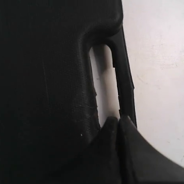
<question>Looking through the wrist camera, do I go up or down to face the thin handle bar @ 124,75 head-on?
1: down
2: up</question>
<answer>2</answer>
<question>How much farther forward along the approach axis is the thin handle bar @ 124,75 than the fingertips?
1: 2.2 centimeters
2: 6.7 centimeters
3: 11.7 centimeters
4: 3.8 centimeters</question>
<answer>2</answer>
